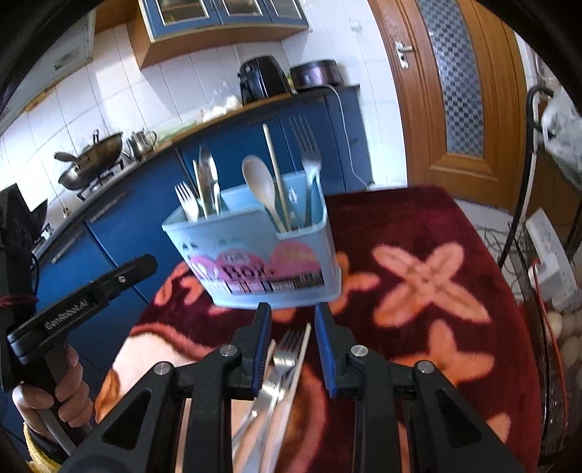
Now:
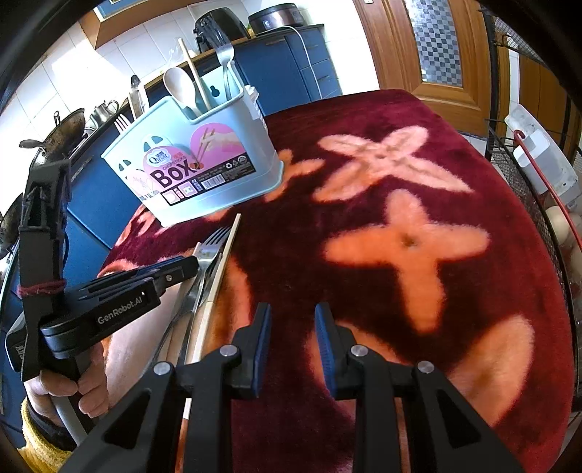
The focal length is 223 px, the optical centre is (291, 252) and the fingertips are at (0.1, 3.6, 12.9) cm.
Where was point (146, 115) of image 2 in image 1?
[231, 216]
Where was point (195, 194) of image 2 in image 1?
[261, 291]
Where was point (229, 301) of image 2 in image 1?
[306, 402]
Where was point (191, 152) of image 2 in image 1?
[270, 261]
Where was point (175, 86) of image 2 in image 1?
[254, 179]
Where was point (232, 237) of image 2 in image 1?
[305, 346]
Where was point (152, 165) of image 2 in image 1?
[226, 261]
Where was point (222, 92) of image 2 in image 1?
[301, 201]
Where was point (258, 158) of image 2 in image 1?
[328, 274]
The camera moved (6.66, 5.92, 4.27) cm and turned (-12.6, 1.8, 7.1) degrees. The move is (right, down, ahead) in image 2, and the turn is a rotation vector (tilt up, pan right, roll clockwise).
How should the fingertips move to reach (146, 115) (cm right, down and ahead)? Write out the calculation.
Match in image 1: (231, 216)
Lens distortion: too large to triangulate
Depth by eye ~ 14.6 cm
Right of the camera ~ -13.6 cm
Down from the camera ~ -12.8 cm
Offset = (right, down, depth) - fingertips = (-13.6, -12.8, 14.6) - (0.1, 3.6, 12.9) = (-13.7, -16.4, 1.7) cm
Between the fingers? no
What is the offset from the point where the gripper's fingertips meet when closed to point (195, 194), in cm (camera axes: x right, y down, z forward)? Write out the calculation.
Match in image 1: (261, 291)
Lens distortion: too large to triangulate
Depth by eye ~ 23.0 cm
Right of the camera ~ -11.0 cm
Down from the camera ~ -6.6 cm
Offset = (right, down, depth) - fingertips = (-11.0, -6.6, 23.0) - (0.1, 3.6, 12.9) = (-11.1, -10.2, 10.1) cm
Between the fingers? no
